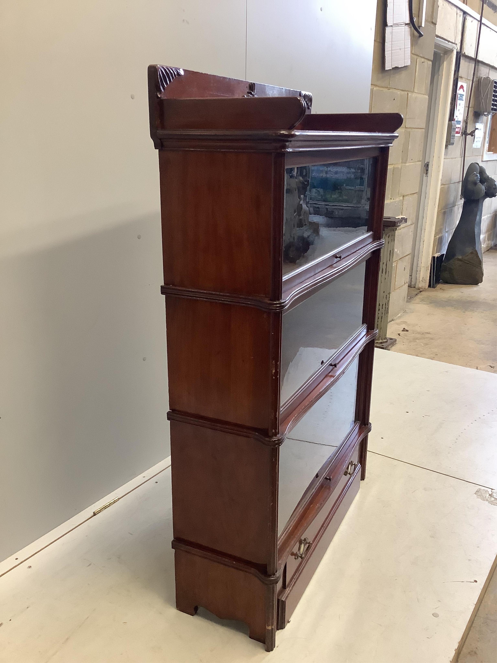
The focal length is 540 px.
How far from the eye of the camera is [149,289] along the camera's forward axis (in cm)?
187

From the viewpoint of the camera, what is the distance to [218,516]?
128 centimetres

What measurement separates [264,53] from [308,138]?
1.36 m

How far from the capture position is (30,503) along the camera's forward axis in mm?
1593

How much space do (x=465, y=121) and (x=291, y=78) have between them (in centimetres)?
414

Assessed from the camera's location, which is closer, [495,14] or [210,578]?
[210,578]

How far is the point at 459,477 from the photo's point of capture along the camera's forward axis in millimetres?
2014

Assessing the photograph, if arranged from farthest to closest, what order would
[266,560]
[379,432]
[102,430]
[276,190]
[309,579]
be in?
[379,432] → [102,430] → [309,579] → [266,560] → [276,190]

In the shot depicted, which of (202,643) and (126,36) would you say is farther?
(126,36)

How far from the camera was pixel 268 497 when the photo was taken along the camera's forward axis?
119 cm

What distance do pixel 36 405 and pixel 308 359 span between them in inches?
31.4

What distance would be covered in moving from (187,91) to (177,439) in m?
0.79

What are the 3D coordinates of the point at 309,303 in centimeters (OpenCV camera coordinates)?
(15, -7, 135)

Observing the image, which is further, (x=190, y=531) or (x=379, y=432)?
(x=379, y=432)

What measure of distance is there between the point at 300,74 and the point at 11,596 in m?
2.27

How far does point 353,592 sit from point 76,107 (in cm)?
155

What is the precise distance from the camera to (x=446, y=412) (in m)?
2.48

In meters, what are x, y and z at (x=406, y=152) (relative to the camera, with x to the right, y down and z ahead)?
(1.18, -1.33, 3.98)

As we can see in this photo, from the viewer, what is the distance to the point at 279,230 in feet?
3.36

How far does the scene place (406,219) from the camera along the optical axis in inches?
130

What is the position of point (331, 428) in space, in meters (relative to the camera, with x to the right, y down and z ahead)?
(0.26, 0.30, 1.66)

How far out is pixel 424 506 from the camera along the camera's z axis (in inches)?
72.9

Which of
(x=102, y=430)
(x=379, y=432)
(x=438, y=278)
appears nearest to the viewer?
(x=102, y=430)
